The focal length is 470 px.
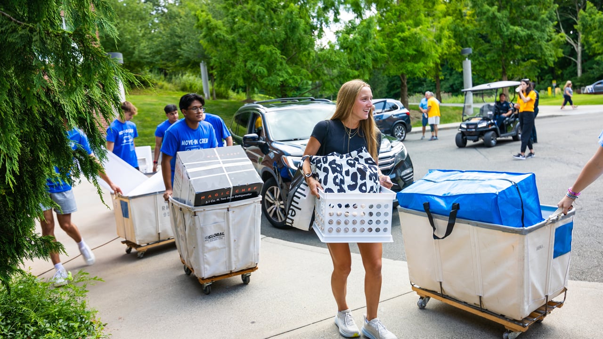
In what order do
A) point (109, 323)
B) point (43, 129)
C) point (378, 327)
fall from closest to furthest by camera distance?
point (43, 129)
point (378, 327)
point (109, 323)

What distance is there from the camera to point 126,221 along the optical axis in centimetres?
592

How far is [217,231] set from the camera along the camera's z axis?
4.46m

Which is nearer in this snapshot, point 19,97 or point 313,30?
point 19,97

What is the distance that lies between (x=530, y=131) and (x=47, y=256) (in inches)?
421

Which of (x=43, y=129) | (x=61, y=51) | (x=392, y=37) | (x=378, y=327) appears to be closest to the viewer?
(x=61, y=51)

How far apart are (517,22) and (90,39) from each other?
35041 millimetres

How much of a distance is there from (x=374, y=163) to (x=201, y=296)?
7.44 feet

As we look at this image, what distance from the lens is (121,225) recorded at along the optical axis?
20.0 ft

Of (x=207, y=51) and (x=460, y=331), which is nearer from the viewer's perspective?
(x=460, y=331)

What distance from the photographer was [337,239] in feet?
10.4

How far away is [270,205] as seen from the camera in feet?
24.1

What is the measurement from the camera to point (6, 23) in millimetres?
2369

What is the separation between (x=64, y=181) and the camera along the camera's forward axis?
3.31 meters

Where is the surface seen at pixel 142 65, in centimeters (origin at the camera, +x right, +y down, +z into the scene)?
(-1203, -787, 3578)

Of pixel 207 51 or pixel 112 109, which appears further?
pixel 207 51

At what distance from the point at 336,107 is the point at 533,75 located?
3733 cm

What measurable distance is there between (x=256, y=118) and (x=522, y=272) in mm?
5928

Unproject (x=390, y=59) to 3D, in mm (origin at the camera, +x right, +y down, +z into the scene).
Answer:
(4792, -5936, 25594)

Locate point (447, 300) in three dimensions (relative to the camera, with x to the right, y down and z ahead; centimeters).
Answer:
(110, 99, 358)

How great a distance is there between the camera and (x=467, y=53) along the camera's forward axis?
27.9m

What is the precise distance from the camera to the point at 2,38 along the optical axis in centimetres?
234

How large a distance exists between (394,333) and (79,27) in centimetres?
293
